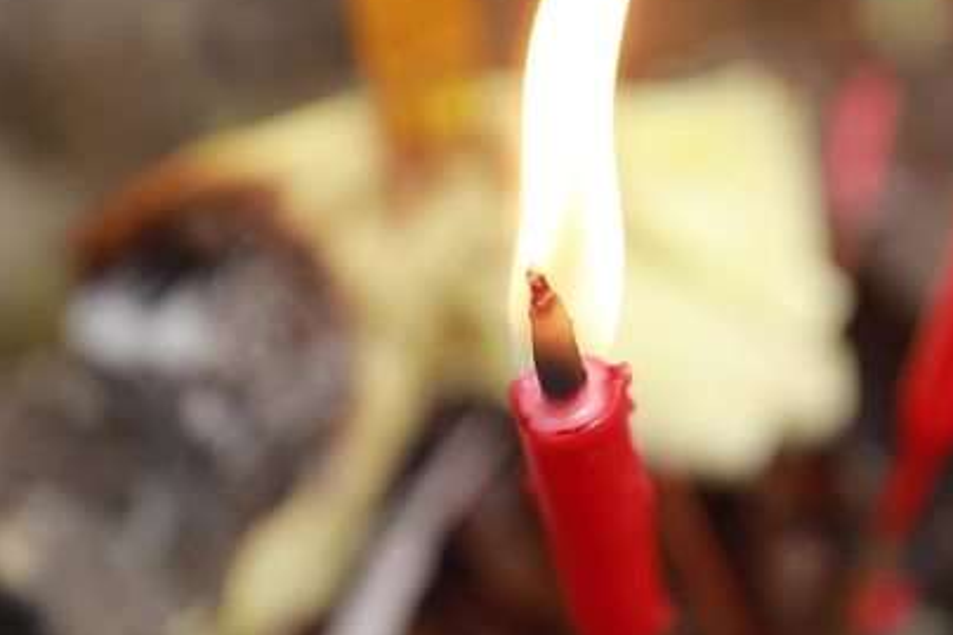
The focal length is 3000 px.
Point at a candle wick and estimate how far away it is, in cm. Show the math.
Pixel: (553, 341)
Opposite edges: (534, 267), (567, 400)
Apparent size = sqrt((567 - 534)^2 + (400 - 267)^2) = 137 px
Real size ≈ 1.1 cm
Depth = focal length * real size / apparent size = 3000 * 1.1 / 137 = 24.1 cm
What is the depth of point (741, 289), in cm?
40.5
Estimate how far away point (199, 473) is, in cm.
39.2
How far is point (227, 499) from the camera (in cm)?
39.1
